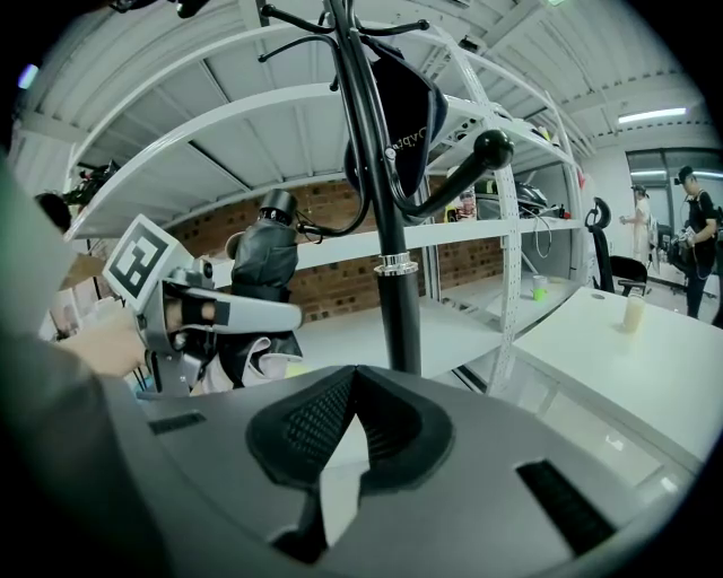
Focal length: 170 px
**Question:** How far back is the spot at pixel [334, 163] relative to the spot at pixel [282, 277], as seen by the camera? Report lengths in cm. Round it. Return JSON.
**Answer:** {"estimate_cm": 61}

**Question:** Which is farther out, the spot at pixel [477, 145] or the spot at pixel [276, 348]? Return JSON.
**Answer:** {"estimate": "spot at pixel [276, 348]"}

**Question:** From where this photo was taken, how far away is the spot at pixel [501, 266]? Report lengths in cm. Round it. Return JSON.
**Answer:** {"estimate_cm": 129}

**Question:** From the camera, how far is the spot at pixel [355, 198]? Report lengths in cm. Round it. Return JSON.
**Answer:** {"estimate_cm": 98}

**Question:** What's the as-the-crow-flies distance from the spot at pixel [276, 348] to the spot at pixel [501, 266]? Report lengths in cm. Round it. Return JSON.
**Answer:** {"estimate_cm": 179}

**Question:** What is the distance between the camera and the spot at pixel [498, 241]? Report lengths in cm. Round it. Return JSON.
**Answer:** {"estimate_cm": 124}

**Question:** If you measured straight from the spot at pixel [282, 277] to the spot at pixel [334, 163] with a ruler, what would you get? Report lengths in cm. Round it. Return JSON.
**Answer:** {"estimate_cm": 86}

**Question:** How far is the spot at pixel [498, 241] to the spot at pixel [477, 145]? Report lengths in cm. Round it. Return JSON.
**Answer:** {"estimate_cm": 167}

